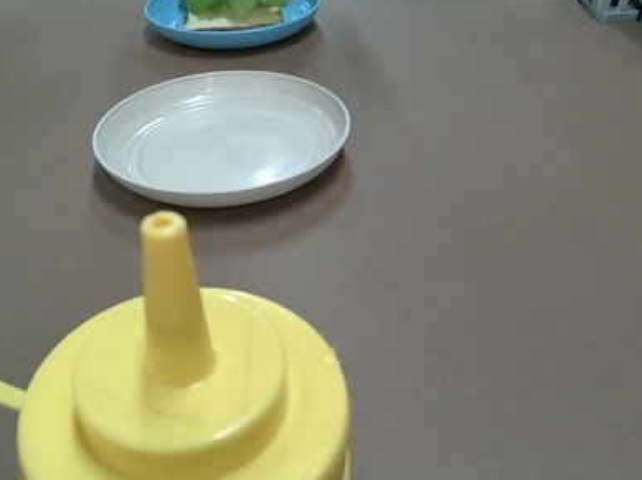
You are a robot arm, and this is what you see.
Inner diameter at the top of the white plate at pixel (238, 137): 19.2 cm
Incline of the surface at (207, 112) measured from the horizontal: 6 deg
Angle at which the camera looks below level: 38 deg
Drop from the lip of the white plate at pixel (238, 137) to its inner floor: 1.8 cm
